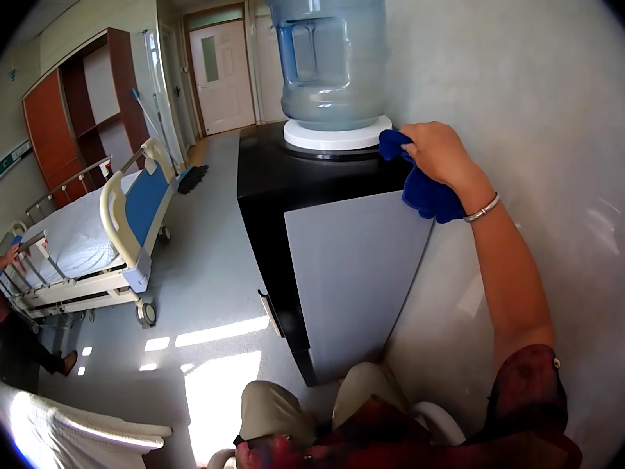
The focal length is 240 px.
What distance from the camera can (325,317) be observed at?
504 millimetres

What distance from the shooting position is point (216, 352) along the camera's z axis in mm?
1059

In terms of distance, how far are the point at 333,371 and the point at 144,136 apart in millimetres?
2960

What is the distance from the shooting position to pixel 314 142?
37.0cm

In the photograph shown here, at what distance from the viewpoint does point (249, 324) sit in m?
1.21

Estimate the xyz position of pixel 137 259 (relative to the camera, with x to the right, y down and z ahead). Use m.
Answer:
(-0.809, 0.112, 0.891)

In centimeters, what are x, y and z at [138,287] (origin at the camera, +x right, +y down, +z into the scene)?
(-84.2, 25.1, 91.9)

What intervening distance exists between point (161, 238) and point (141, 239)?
35.80 inches

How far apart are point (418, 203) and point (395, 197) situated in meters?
0.04

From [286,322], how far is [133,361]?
118.7 centimetres

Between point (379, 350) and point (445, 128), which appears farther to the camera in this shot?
point (379, 350)

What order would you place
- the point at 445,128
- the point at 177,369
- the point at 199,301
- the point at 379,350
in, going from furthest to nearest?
the point at 199,301 > the point at 177,369 > the point at 379,350 > the point at 445,128

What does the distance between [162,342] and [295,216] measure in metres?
1.29

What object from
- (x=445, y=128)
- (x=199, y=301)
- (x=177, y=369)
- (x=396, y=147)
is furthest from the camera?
(x=199, y=301)

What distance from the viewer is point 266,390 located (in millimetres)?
515

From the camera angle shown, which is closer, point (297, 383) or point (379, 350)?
point (379, 350)

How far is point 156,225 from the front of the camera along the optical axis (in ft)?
3.72

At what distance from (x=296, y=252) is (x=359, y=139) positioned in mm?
194

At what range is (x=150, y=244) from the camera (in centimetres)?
103.8

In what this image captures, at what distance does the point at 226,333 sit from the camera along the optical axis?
114.2 centimetres

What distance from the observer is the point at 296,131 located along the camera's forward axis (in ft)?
1.26

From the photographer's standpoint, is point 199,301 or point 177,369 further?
point 199,301

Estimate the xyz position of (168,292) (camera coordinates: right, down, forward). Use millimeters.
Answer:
(-952, 380, 1354)
